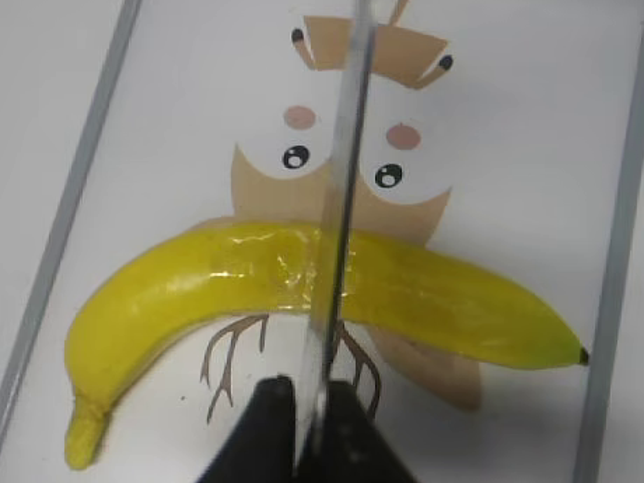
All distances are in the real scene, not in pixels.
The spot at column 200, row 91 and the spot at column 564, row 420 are seven inches apart.
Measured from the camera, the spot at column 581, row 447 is ten inches away.
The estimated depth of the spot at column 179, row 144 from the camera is eleven inches.
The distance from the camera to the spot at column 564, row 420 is ten inches.
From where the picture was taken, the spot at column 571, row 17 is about eleven inches away.
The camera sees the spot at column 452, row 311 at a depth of nine inches.
